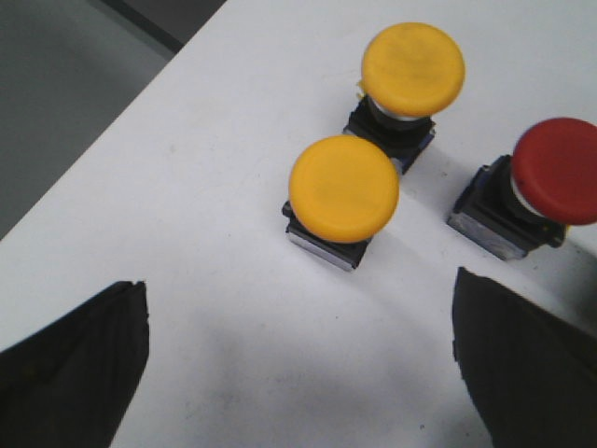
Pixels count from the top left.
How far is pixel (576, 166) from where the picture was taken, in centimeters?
about 15.7 cm
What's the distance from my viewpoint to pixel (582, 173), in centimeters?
about 15.6 cm
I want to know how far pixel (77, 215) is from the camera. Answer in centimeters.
about 23.1 cm
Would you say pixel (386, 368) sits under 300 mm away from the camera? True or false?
true
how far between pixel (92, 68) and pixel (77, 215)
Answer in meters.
about 1.000 m
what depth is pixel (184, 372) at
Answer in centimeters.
about 20.9 cm
